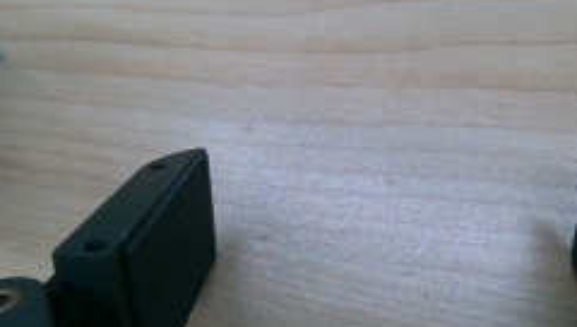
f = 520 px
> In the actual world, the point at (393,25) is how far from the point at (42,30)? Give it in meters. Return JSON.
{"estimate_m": 0.089}
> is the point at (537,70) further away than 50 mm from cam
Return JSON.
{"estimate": true}
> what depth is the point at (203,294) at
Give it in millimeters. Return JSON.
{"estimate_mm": 103}
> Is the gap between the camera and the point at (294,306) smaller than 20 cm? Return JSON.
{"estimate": true}
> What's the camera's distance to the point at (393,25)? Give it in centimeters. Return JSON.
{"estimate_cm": 13.0}
